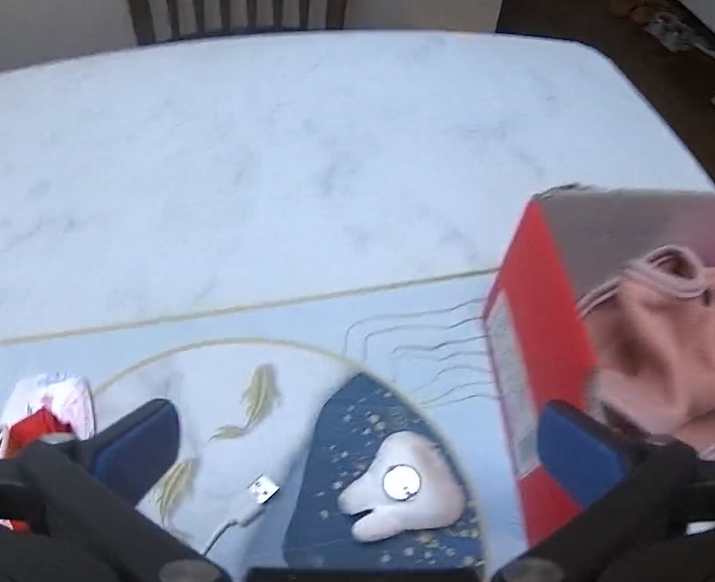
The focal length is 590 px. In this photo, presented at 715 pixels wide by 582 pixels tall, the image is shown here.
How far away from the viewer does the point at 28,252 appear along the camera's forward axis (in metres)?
0.349

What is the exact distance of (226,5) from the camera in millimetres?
1009

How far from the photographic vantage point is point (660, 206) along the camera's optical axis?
0.919 ft

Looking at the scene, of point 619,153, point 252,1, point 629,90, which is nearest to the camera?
point 619,153

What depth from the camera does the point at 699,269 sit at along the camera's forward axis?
0.273m

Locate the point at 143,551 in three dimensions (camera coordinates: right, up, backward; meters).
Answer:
(-0.027, -0.033, -0.065)

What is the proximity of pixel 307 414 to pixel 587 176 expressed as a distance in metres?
0.283

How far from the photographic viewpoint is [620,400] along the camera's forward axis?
0.240 metres

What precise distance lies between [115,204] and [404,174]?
0.204 m

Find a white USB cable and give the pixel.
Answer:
(250,501)

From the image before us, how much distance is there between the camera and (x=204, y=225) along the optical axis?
1.217 feet

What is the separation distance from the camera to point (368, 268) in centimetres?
36.1

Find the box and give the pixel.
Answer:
[521,363]

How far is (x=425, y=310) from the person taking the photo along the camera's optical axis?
347mm

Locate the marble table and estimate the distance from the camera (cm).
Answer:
(140,175), 39.3 cm

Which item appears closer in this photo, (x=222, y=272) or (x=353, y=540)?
(x=353, y=540)

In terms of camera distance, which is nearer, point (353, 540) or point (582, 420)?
point (582, 420)

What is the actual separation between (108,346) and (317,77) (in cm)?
28.2

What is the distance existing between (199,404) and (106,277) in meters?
0.108

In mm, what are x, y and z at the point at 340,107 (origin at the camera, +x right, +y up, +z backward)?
(-14, 144, -447)
